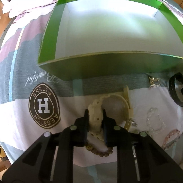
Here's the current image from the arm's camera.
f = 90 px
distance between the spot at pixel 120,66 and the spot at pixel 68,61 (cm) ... 6
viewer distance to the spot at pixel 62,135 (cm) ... 7
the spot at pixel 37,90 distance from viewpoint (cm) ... 14
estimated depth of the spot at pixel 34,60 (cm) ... 15
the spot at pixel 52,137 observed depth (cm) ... 7
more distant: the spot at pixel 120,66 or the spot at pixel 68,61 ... spot at pixel 120,66
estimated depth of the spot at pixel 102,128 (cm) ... 9
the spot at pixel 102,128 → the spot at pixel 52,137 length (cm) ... 6
